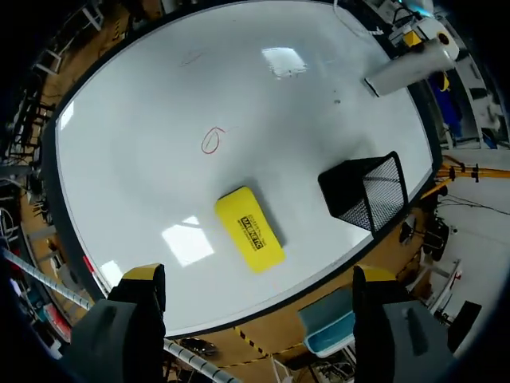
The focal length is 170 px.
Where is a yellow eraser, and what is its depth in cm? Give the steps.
Location: (237, 209)
Edge pixels: (233, 239), (266, 221)
Span in pixels = sqrt((266 - 233)^2 + (239 - 221)^2) = 38 px
True span: about 4.7 cm
Depth = focal length * true span / span in pixels = 170 * 4.7 / 38 = 21.0 cm
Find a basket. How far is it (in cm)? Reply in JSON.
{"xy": [363, 191], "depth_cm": 14.2}
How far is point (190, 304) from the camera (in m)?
0.225
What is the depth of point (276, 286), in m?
0.242
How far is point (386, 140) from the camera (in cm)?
25.1
